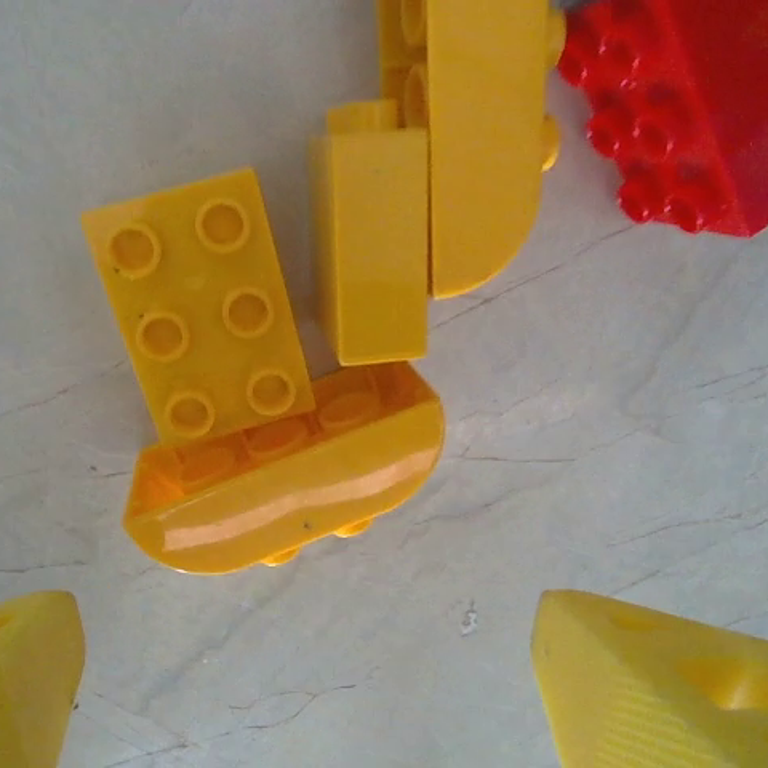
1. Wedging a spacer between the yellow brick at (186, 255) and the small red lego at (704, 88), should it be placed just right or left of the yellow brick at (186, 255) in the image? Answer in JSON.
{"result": "right"}
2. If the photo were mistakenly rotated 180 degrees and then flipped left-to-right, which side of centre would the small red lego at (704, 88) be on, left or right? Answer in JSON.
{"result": "right"}
